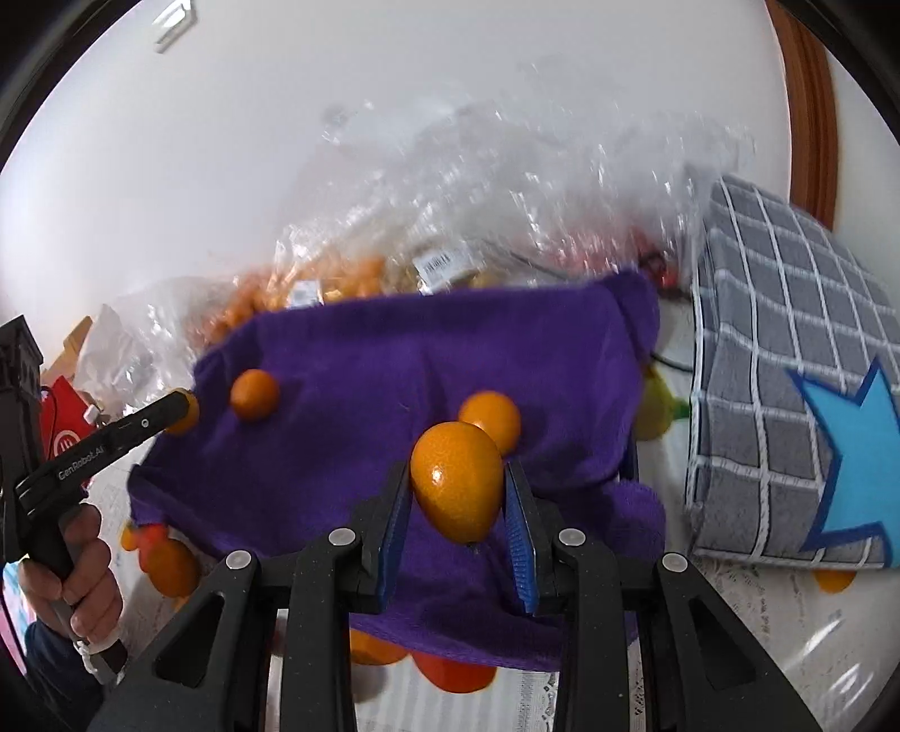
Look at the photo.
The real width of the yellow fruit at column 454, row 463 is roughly 2.9 cm.
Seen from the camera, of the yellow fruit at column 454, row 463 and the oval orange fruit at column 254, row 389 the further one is the oval orange fruit.
